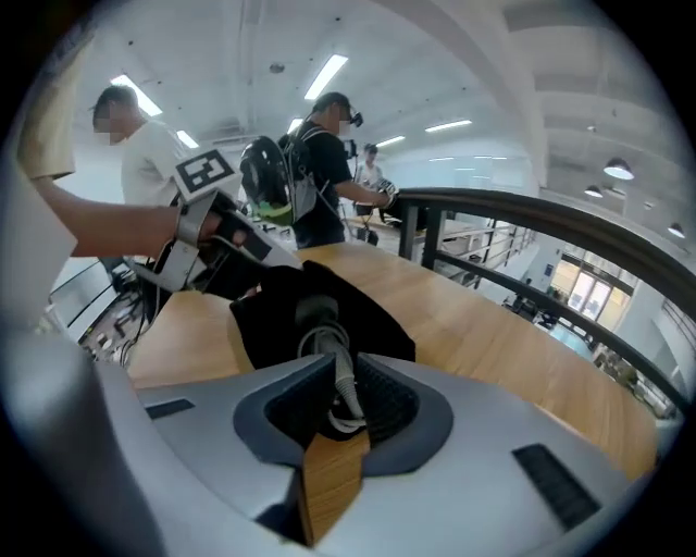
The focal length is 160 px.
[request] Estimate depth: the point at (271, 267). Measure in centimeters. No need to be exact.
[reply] 16 centimeters from the camera.
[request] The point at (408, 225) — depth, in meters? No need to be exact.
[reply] Roughly 0.67 meters.
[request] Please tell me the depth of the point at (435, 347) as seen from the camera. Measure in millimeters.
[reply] 234 millimeters or so.
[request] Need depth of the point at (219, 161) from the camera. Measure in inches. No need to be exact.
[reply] Roughly 5 inches from the viewpoint.
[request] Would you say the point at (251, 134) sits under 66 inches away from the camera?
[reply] no
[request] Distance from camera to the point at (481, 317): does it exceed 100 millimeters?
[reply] yes
